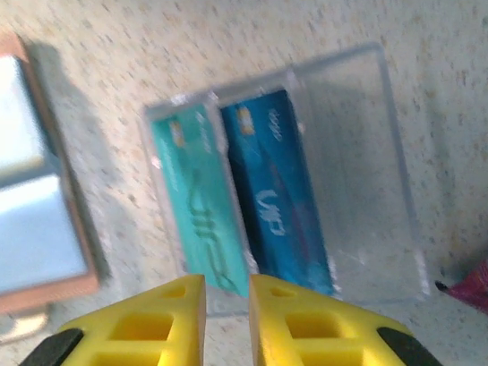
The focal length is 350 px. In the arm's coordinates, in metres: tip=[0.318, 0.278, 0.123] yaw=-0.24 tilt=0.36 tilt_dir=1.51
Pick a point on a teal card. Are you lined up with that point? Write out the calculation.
Teal card: at (202, 203)
Spot straight below the gripper: (235, 223)
Offset right in the image ≈ -0.016 m
Offset up in the image ≈ 0.006 m
Image right, in the arm's axes = (cos(yaw), sin(yaw)) = (cos(-0.24), sin(-0.24)) = (0.971, -0.238)
Image up, in the arm's axes = (-sin(yaw), cos(yaw)) = (0.238, 0.971)
Move = offset right × image right + offset up × image up = -0.016 × (0.971, -0.238) + 0.006 × (0.238, 0.971) = (-0.014, 0.010) m
New position = tip + move = (0.318, 0.278) + (-0.014, 0.010) = (0.304, 0.288) m
Distance to move = √((-0.014)² + 0.010²) = 0.017 m
Lined up (within 0.02 m)? 0.017 < 0.02, so yes
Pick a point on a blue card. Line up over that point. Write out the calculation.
Blue card: at (278, 185)
Spot straight below the gripper: (235, 223)
Offset right in the image ≈ 0.019 m
Offset up in the image ≈ 0.018 m
Image right, in the arm's axes = (cos(yaw), sin(yaw)) = (cos(-0.24), sin(-0.24)) = (0.971, -0.238)
Image up, in the arm's axes = (-sin(yaw), cos(yaw)) = (0.238, 0.971)
Move = offset right × image right + offset up × image up = 0.019 × (0.971, -0.238) + 0.018 × (0.238, 0.971) = (0.023, 0.013) m
New position = tip + move = (0.318, 0.278) + (0.023, 0.013) = (0.341, 0.291) m
Distance to move = √(0.023² + 0.013²) = 0.026 m
Lined up to begin with (within 0.02 m)? 0.026 ≥ 0.02, so no
